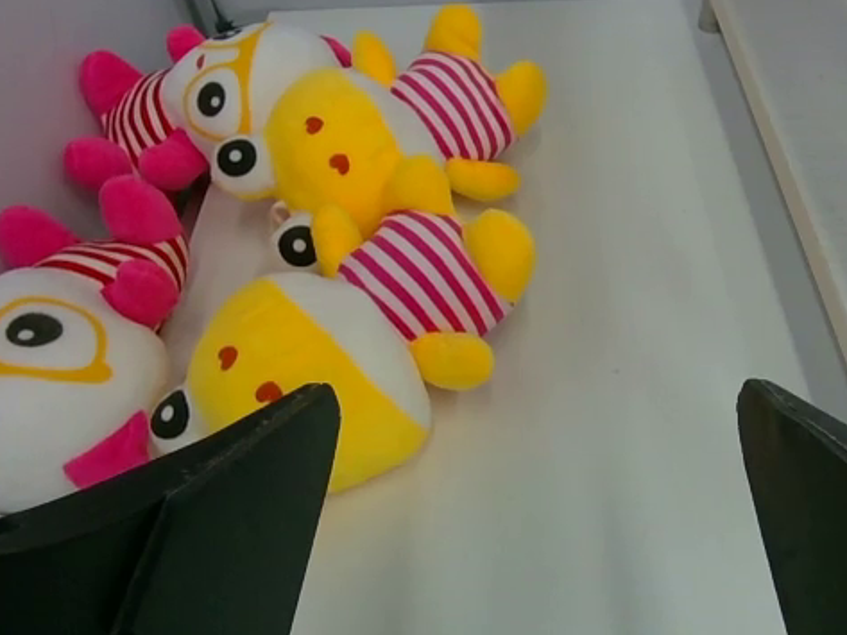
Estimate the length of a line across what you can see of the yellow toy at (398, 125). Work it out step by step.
Physical size ≈ 21.1 cm
Edges: (218, 183), (544, 79)
Apparent size = √((544 - 218)² + (183 - 79)²) = 342 px
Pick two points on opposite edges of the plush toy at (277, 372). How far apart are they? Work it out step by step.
Physical size ≈ 10.9 cm
Edges: (194, 353), (428, 407)
Apparent size = √((428 - 194)² + (407 - 353)²) = 240 px
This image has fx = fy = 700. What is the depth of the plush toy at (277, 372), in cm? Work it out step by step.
Depth = focal length × physical size / apparent size = 700 × 10.9 / 240 = 31.8 cm
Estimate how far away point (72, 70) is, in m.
0.47
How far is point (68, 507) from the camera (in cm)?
8.3
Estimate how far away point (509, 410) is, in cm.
37.8
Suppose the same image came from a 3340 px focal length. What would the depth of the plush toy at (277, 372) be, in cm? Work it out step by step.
Depth = focal length × physical size / apparent size = 3340 × 10.9 / 240 = 151.7 cm
